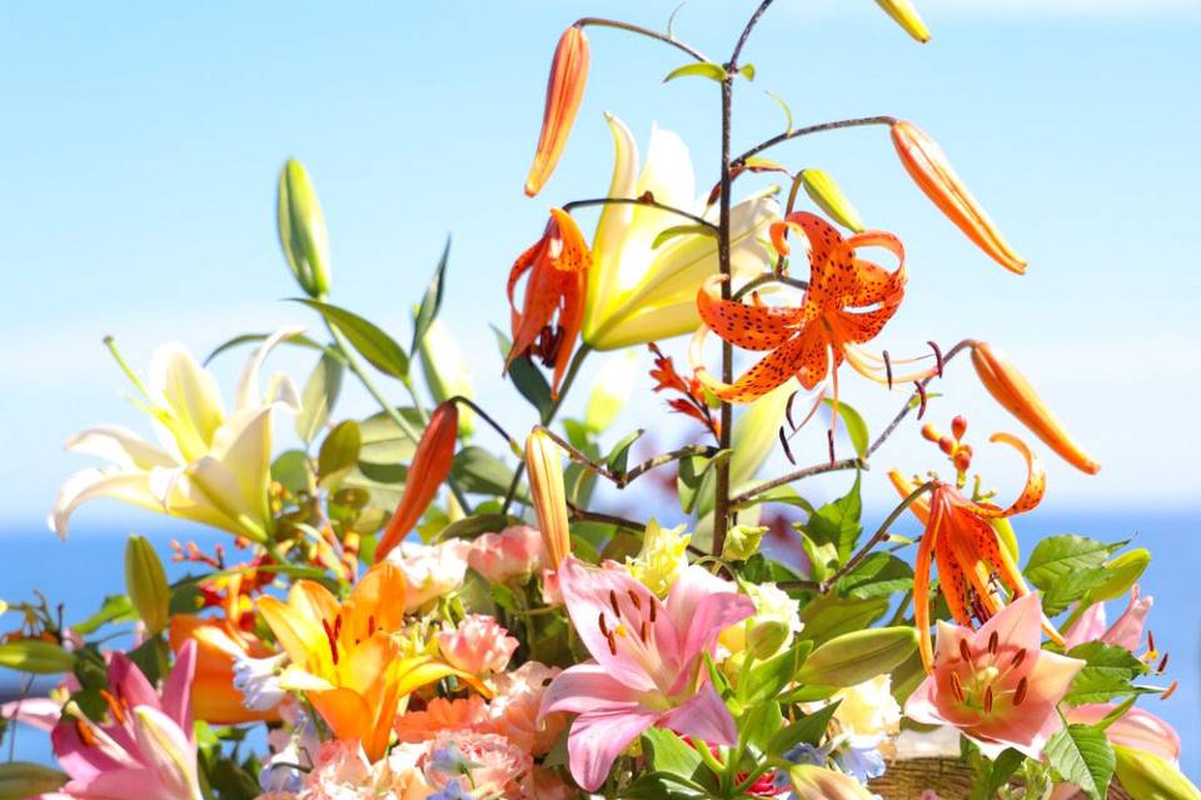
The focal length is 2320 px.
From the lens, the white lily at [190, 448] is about 55.5 in away.
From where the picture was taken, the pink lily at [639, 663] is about 43.2 in away.
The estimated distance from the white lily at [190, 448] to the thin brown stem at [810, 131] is 17.8 in.
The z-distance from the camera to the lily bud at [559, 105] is 47.1 in.
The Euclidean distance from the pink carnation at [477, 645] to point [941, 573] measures 9.3 in.
